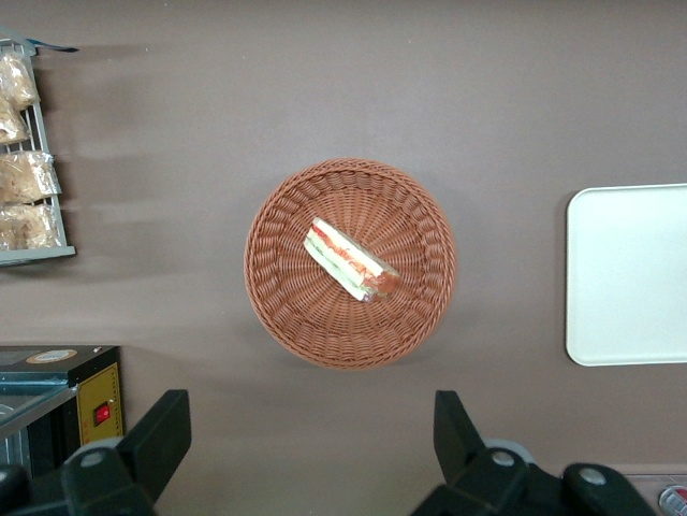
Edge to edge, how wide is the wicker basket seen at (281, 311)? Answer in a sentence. It measures about 293 mm.
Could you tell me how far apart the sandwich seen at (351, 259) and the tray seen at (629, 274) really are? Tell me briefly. Close to 424 mm.
